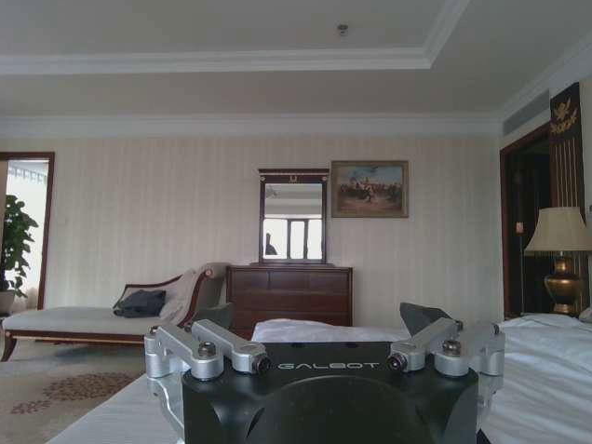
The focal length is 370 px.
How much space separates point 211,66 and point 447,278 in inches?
118.15

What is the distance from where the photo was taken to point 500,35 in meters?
2.53

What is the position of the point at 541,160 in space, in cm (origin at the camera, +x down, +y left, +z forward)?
(-59.8, -238.6, 353.5)

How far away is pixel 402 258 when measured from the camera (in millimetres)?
3779

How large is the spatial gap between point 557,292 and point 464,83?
6.199 feet

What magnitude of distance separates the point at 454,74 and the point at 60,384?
12.848ft

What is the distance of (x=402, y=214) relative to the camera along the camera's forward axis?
12.523 feet

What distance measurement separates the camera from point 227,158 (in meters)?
3.99

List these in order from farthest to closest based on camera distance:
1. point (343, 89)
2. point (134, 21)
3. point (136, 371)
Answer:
point (343, 89) > point (136, 371) > point (134, 21)

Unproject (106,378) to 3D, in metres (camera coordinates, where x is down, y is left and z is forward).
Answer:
(1.207, 1.461, 2.797)

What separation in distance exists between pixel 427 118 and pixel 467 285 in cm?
179.0

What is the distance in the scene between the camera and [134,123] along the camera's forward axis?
4084mm

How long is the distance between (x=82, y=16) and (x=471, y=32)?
2.70 meters

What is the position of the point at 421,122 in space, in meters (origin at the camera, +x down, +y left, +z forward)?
(-1.061, -1.334, 3.902)

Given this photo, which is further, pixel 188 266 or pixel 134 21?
pixel 188 266

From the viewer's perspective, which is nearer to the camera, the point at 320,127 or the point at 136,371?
the point at 136,371

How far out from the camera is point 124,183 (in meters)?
4.03

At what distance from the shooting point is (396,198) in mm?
3837

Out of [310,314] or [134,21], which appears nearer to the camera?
[134,21]

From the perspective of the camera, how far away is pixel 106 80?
3.24 m

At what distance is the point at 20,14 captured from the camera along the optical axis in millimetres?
2565

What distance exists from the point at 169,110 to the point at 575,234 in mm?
3712

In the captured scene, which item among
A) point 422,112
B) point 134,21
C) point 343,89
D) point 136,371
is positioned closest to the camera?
point 134,21
